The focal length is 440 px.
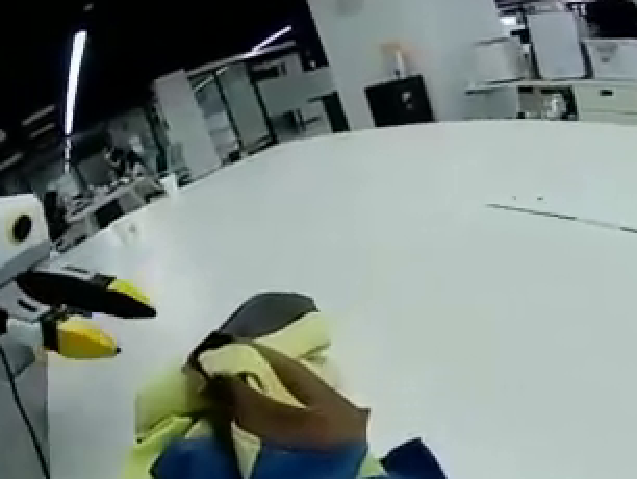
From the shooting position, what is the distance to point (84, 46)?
4015 millimetres

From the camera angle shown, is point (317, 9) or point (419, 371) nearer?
point (419, 371)

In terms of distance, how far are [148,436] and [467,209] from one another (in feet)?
1.48

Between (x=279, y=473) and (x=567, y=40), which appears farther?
(x=567, y=40)

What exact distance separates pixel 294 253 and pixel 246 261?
78 mm

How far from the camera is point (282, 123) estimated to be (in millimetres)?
5330

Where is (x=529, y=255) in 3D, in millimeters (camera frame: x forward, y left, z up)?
(381, -198, -7)

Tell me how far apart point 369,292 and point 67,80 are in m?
5.64

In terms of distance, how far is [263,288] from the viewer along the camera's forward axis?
492 millimetres

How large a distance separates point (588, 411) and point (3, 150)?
660.1 centimetres

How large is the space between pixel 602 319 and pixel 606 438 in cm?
11.3

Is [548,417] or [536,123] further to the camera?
[536,123]

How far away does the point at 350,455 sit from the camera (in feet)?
0.59

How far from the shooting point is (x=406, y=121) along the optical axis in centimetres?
266.1

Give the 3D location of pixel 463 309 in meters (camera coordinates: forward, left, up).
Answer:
(0.331, -0.114, -0.052)

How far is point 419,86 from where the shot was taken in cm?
259.1

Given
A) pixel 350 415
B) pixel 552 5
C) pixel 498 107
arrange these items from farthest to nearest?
1. pixel 498 107
2. pixel 552 5
3. pixel 350 415

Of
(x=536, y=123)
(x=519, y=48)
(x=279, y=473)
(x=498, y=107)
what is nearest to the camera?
(x=279, y=473)

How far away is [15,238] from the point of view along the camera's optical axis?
0.993ft

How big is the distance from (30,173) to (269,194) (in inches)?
222.59

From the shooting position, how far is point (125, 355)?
1.494 feet

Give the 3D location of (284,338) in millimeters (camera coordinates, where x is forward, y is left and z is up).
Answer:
(280, 22, -64)

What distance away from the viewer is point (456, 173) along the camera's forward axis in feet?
2.32
